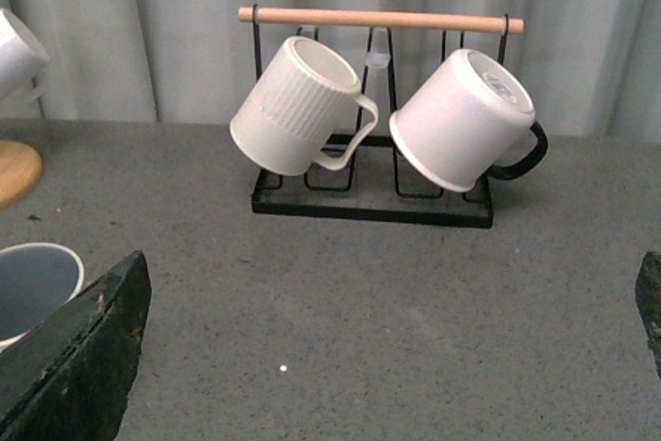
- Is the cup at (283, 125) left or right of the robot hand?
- Left
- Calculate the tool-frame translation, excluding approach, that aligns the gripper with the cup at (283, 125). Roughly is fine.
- Left by 5 cm and down by 17 cm
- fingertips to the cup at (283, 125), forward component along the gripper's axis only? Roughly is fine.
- ~35 cm
